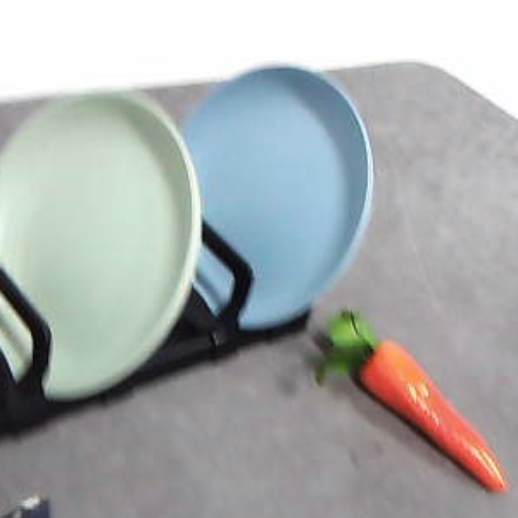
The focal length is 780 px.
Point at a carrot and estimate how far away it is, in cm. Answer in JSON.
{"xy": [384, 366], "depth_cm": 59.7}
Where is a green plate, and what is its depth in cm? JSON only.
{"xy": [88, 211], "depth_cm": 53.7}
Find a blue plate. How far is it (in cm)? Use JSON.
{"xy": [277, 138], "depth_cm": 61.1}
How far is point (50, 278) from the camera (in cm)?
54.5
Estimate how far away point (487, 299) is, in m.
0.761
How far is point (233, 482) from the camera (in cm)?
52.4
